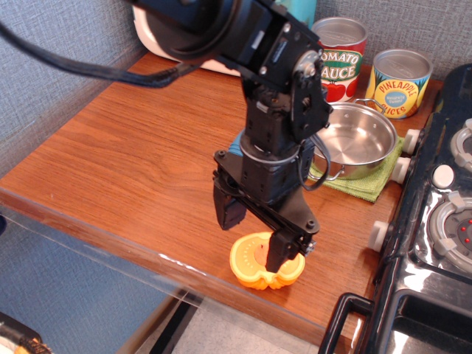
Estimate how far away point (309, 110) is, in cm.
26.6
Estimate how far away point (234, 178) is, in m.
0.33
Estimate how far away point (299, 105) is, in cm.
25.1
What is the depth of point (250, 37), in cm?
20.2
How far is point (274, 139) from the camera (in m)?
0.27
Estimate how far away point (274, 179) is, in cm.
30.0
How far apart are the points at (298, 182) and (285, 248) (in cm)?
5.0
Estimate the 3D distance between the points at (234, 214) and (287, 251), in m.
0.07
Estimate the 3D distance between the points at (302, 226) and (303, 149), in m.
0.05
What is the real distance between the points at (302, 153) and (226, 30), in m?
0.15
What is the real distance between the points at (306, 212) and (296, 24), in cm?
14.1
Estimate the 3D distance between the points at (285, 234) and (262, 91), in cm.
10.3
